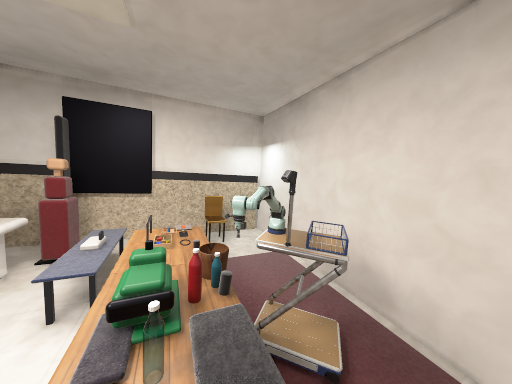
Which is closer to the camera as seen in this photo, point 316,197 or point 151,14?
point 151,14

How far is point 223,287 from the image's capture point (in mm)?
1113

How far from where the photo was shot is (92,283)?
1.844 meters

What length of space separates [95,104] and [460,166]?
5.108 metres

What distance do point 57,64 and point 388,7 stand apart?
14.533ft

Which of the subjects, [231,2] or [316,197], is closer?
[231,2]

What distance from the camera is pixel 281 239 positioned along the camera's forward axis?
1.564 m

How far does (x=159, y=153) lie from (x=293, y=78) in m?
3.024

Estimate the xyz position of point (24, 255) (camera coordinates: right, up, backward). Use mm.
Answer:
(-3657, -1003, -2972)

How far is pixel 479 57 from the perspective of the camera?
1.484m

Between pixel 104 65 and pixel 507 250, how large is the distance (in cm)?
496.4

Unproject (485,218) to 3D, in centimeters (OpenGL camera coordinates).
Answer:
(176.2, -20.4, -144.5)

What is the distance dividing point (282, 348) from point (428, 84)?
268.0 centimetres

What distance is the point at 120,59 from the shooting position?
2671 mm

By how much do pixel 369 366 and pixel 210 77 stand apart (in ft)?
12.980

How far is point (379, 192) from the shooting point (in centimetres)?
217.9

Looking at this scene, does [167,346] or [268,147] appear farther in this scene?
[268,147]

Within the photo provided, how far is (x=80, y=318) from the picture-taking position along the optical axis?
1.842 metres

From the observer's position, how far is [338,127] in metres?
2.724

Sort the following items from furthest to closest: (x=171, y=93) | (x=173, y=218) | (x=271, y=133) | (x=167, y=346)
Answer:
1. (x=271, y=133)
2. (x=173, y=218)
3. (x=171, y=93)
4. (x=167, y=346)

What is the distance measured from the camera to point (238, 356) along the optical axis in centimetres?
70.0

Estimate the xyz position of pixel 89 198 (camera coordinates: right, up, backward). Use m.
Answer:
(-3.162, -0.123, -3.573)

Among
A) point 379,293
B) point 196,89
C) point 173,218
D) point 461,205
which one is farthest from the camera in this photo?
point 173,218
